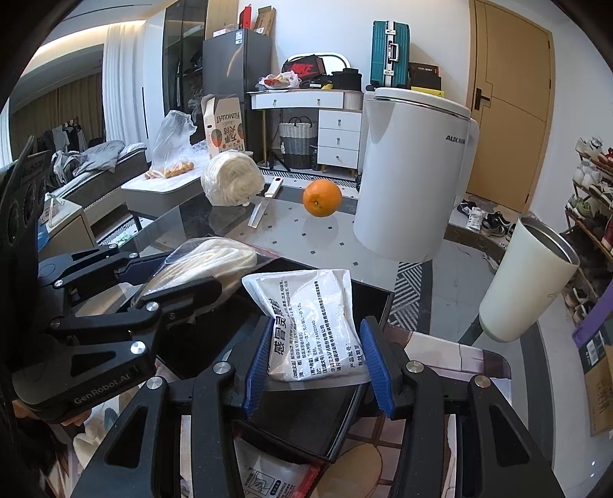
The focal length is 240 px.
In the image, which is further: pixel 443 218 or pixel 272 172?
pixel 272 172

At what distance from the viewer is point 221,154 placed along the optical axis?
0.402m

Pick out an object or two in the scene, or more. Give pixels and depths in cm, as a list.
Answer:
- white AUX appliance (414,172): 24.2 cm

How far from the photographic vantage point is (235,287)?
0.150 m

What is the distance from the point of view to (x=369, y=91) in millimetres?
1361

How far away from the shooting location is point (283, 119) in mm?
2081

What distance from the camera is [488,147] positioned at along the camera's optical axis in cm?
154.0

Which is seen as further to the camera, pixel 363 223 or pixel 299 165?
pixel 299 165

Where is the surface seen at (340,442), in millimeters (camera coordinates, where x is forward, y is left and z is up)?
(83, -10, -79)

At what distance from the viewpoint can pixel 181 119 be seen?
2.555 feet

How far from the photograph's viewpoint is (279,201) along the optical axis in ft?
1.462

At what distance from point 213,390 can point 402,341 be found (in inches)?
7.40

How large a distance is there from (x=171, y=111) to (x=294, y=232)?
0.996 metres

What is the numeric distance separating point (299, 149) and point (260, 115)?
58.1cm

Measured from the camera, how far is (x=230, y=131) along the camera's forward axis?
982 millimetres

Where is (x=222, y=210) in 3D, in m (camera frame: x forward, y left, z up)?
(0.412, 0.181, 0.105)

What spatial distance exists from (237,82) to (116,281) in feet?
7.300

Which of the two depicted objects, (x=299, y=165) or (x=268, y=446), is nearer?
(x=268, y=446)
